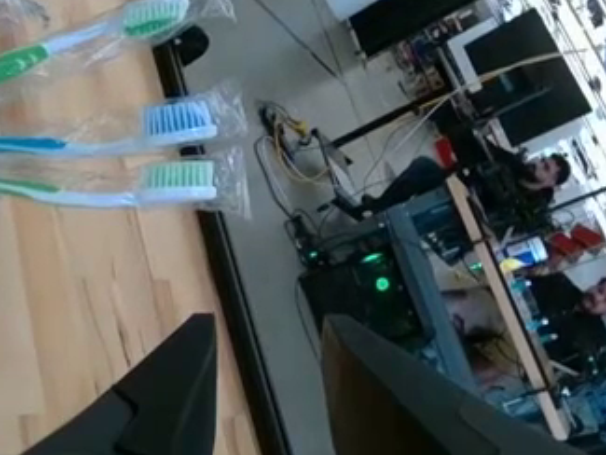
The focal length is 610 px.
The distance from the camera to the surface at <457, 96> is 10.7 ft.
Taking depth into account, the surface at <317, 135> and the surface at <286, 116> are 1.2 ft apart.
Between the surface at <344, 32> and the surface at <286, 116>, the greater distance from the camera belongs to the surface at <344, 32>.
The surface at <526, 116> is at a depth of 10.3 ft.
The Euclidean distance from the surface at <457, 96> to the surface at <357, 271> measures 3.8 ft.
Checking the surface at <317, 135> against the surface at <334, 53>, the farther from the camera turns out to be the surface at <334, 53>.
